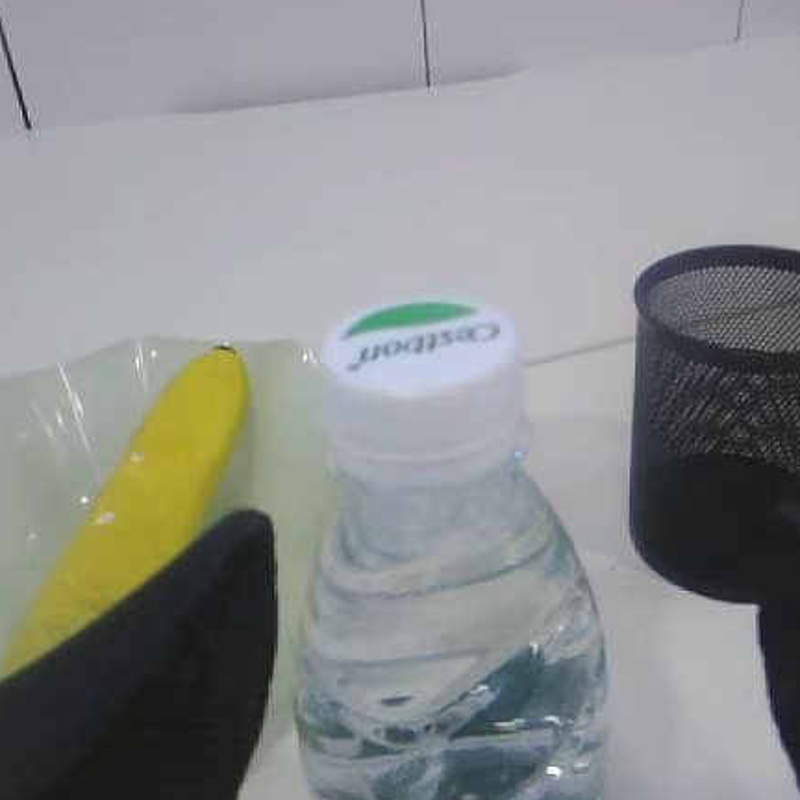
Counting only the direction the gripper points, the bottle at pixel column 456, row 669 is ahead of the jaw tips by 1.6 centimeters.
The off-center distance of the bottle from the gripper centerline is 0.9 centimeters to the left.
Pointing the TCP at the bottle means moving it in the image down.
